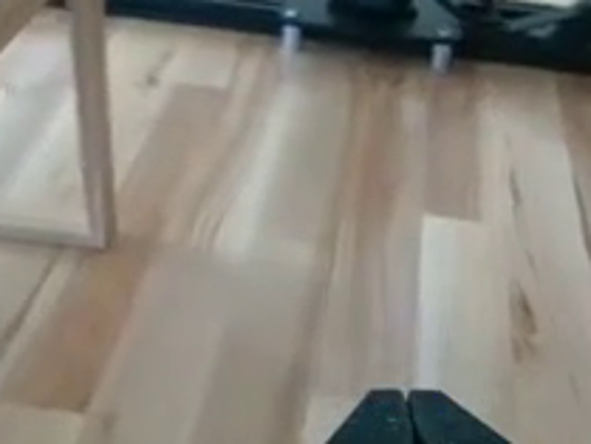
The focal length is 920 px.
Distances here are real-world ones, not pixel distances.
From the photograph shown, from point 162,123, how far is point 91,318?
180 millimetres

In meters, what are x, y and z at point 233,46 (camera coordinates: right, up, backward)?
(-0.043, 0.123, -0.659)

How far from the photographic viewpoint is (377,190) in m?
0.519

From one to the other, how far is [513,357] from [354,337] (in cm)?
7.3

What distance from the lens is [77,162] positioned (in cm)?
52.4

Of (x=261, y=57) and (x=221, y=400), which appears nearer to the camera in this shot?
(x=221, y=400)

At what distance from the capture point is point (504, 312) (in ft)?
1.445

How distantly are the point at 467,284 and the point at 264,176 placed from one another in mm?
137

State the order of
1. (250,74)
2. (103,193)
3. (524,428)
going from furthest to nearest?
(250,74) > (103,193) > (524,428)

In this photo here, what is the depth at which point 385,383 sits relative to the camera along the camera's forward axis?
0.396 m

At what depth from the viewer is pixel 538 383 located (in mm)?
401

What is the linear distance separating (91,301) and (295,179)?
0.148m

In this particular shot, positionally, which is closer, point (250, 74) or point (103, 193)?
point (103, 193)

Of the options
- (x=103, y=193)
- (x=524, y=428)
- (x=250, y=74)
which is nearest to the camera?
(x=524, y=428)

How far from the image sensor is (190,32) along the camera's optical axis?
67.6 centimetres

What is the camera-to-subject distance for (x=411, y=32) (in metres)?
0.652

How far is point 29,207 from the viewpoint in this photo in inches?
18.69

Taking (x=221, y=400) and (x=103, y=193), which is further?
(x=103, y=193)

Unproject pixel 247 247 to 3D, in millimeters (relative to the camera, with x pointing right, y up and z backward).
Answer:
(-24, -14, -469)

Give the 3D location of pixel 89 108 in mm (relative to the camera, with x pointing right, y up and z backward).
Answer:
(-91, 50, -416)

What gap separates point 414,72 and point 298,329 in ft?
0.942

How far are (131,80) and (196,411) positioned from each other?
0.294 meters

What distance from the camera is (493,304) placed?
0.444 meters
